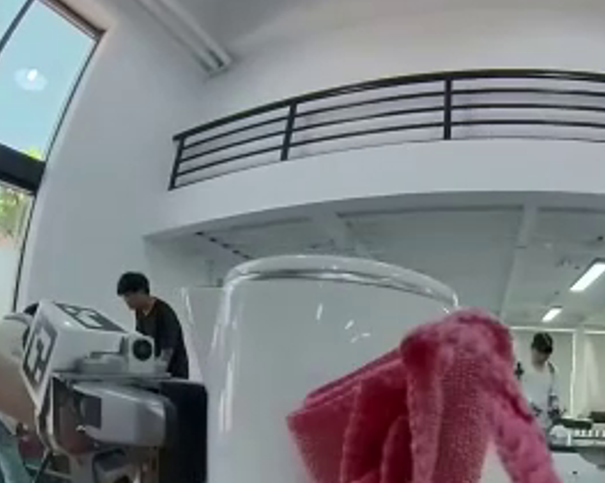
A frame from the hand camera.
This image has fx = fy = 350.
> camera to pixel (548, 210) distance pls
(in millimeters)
I'd estimate 2807 millimeters.
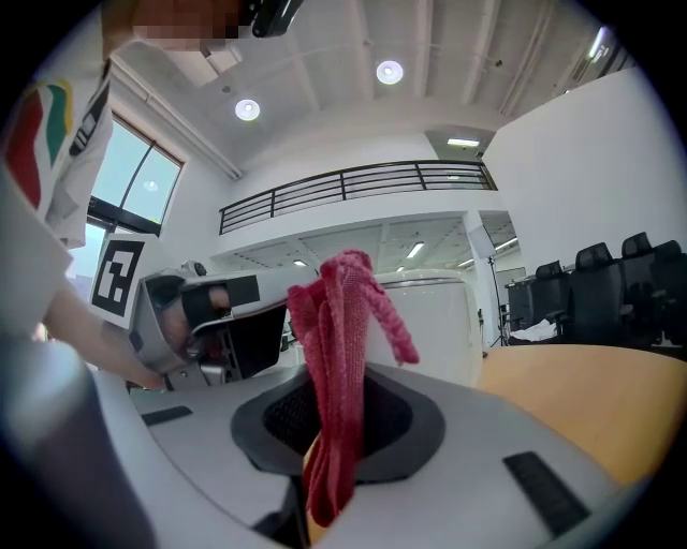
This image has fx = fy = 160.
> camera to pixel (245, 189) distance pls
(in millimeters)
I'd estimate 3536 millimeters.
